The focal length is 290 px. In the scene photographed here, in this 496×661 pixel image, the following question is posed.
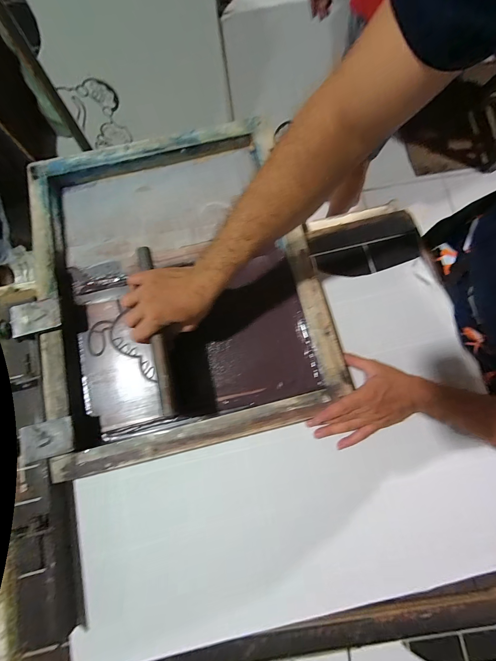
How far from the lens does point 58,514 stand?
0.447 m

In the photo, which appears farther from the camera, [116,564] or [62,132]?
[62,132]

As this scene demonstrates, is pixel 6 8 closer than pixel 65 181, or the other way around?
pixel 65 181

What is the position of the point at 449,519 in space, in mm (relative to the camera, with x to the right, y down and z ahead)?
(313, 294, 448)

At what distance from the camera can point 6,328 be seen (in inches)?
18.81

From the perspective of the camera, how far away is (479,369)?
1.599 feet

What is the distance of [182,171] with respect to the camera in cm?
57.3

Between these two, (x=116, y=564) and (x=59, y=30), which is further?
(x=59, y=30)

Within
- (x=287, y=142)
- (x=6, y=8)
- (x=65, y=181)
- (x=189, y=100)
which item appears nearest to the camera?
(x=287, y=142)

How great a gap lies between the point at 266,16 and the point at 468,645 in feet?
5.289

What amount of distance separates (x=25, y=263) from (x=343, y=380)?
1374mm

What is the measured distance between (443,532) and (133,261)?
26.85 inches

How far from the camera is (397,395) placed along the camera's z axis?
17.04 inches

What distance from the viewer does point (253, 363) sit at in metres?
0.495

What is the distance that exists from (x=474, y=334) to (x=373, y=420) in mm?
186

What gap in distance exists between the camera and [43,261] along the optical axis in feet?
1.650

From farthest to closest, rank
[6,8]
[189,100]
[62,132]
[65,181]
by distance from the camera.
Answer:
[62,132], [189,100], [6,8], [65,181]

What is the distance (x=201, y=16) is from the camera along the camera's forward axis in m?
0.899

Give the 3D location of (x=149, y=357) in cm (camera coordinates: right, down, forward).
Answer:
(-17.2, 4.6, 50.1)

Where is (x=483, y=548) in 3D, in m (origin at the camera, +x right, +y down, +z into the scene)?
(0.354, 0.328, 0.434)

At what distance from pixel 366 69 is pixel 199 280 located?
0.261 meters

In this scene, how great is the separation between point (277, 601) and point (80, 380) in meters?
0.456

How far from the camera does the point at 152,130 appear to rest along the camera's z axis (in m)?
1.192
